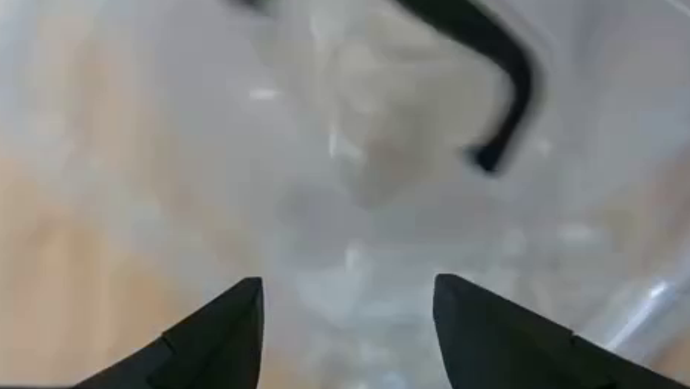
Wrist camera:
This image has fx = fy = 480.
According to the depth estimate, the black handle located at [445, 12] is 311 millimeters from the camera.
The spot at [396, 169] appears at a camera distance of 323 millimeters.
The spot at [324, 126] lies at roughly 324 millimeters from the camera.
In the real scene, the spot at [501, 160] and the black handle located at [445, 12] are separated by 100 millimeters, point to point.
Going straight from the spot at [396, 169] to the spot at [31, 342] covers 317 millimeters.
